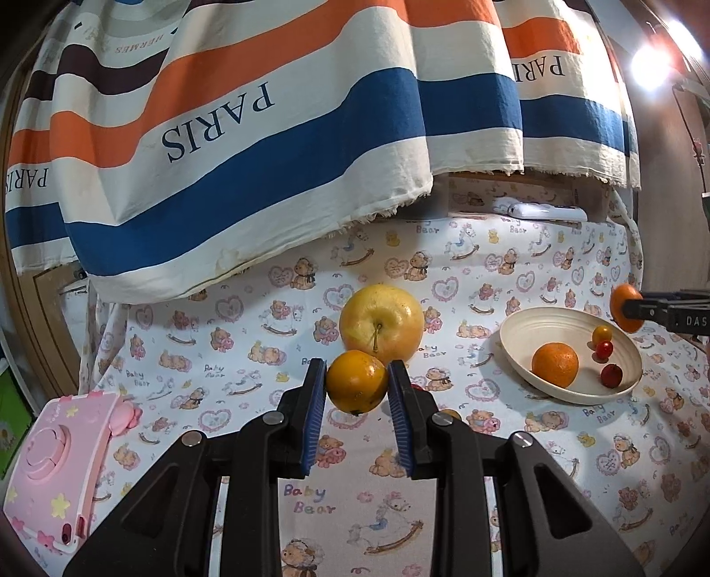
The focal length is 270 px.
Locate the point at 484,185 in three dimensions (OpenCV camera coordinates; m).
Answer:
(0.230, -0.195, 0.412)

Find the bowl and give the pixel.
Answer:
(515, 346)

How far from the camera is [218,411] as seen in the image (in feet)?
0.773

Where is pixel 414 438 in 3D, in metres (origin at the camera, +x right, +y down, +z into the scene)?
(0.017, 0.041, 0.069)

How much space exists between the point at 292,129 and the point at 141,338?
12.43 inches

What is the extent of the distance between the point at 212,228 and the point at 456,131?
26.7 centimetres

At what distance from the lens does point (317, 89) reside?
0.653ft

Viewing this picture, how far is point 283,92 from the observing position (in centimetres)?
20.2

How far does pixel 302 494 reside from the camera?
153 millimetres

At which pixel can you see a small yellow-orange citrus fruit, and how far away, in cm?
(357, 382), 10.7 cm

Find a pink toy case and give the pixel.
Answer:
(58, 462)

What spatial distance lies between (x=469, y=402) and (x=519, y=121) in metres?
0.297

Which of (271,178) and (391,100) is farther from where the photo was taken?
(271,178)

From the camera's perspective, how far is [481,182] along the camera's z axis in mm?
413

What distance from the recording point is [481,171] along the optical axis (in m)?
0.241

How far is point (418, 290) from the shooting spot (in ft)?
1.072

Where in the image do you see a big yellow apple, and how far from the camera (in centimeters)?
[382,324], 26.3 centimeters

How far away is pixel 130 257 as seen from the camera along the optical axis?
0.207 m

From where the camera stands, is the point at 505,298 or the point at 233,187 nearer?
the point at 233,187

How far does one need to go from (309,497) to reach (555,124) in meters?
0.498

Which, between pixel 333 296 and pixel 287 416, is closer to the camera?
pixel 287 416
